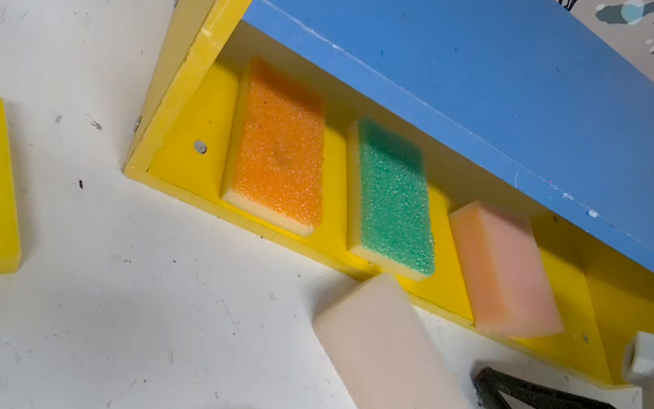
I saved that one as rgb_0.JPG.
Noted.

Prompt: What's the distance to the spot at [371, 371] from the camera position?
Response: 30.7 cm

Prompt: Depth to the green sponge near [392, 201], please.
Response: 37.0 cm

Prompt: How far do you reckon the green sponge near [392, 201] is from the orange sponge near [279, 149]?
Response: 10.7 cm

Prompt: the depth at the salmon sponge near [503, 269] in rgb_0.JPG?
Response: 41.3 cm

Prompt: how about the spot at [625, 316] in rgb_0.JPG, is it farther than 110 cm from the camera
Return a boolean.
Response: false

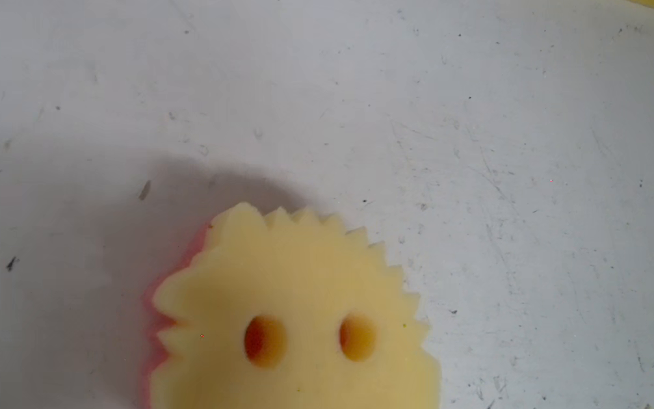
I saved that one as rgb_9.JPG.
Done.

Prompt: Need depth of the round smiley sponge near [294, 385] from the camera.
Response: 14.0 cm

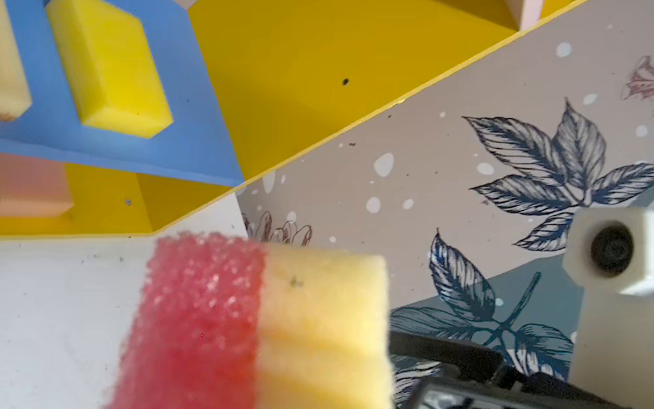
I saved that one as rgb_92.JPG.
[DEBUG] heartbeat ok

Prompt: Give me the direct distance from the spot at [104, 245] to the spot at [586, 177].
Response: 59.4 cm

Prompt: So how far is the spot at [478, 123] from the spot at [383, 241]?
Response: 20.1 cm

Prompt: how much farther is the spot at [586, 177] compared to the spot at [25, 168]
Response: 34.4 cm

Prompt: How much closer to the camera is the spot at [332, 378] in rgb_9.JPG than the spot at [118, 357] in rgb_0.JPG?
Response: 6.4 cm

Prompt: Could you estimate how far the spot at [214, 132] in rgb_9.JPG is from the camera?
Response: 18.1 cm

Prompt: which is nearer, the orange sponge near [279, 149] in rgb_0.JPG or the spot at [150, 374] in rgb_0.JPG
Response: the spot at [150, 374] in rgb_0.JPG

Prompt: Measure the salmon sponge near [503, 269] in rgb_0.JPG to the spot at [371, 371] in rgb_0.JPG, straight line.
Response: 16.2 cm

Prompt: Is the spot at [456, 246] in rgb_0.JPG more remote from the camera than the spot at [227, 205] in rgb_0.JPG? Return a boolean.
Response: true

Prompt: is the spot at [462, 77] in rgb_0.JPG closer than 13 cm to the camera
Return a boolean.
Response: false

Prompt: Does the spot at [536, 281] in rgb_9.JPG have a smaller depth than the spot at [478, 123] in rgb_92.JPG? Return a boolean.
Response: true

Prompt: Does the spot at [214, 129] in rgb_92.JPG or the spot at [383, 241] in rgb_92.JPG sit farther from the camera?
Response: the spot at [383, 241] in rgb_92.JPG

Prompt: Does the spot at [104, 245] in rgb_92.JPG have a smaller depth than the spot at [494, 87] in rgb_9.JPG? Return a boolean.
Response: false

